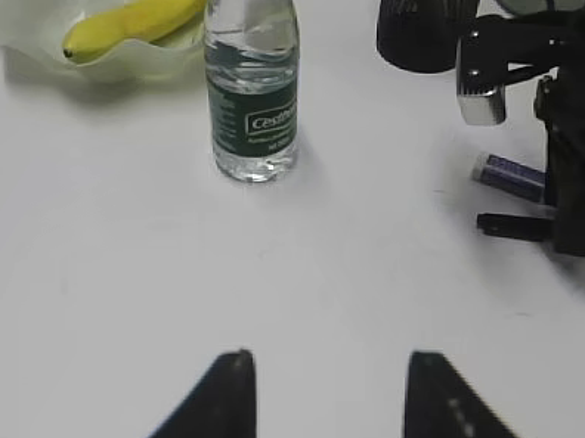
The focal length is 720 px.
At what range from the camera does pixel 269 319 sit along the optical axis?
1.395 ft

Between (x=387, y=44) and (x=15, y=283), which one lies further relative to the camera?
(x=387, y=44)

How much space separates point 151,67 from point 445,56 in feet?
0.753

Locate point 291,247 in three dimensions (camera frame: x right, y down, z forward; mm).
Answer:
(0, 18, 461)

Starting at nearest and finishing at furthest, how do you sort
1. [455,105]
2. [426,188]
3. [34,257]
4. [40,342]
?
[40,342] < [34,257] < [426,188] < [455,105]

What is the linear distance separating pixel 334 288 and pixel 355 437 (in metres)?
0.095

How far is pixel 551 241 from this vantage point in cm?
46.8

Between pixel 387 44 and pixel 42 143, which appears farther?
pixel 387 44

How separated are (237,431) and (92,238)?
38.5 centimetres

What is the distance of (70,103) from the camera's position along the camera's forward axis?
0.550 metres

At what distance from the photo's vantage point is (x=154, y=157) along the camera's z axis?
20.21 inches

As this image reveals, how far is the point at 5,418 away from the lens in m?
0.383

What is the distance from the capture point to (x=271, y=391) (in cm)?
39.5

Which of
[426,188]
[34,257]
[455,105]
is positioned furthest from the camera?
[455,105]

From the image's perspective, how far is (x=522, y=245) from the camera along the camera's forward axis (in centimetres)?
46.5

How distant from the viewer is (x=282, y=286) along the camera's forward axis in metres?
0.441

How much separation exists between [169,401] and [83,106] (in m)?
0.257

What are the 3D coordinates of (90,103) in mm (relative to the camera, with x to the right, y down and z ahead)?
(-151, -87, 550)

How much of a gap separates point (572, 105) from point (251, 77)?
181 millimetres

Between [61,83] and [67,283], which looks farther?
[61,83]

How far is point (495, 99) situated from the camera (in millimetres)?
386

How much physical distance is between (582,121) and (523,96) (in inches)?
7.80

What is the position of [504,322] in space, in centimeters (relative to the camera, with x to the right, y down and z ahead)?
(12.5, 6.1, 42.7)
